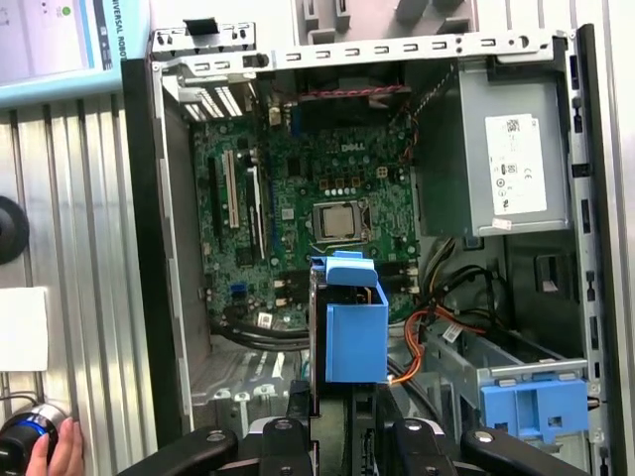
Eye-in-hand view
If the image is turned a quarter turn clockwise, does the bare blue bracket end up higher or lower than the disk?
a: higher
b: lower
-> b
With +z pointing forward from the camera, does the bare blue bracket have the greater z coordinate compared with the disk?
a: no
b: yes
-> b
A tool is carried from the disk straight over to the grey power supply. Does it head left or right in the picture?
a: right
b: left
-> a
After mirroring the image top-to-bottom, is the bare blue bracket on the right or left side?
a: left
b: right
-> b
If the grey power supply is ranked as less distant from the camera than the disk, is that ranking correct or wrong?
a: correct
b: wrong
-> b
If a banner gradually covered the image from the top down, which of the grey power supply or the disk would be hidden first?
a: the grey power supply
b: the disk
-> a
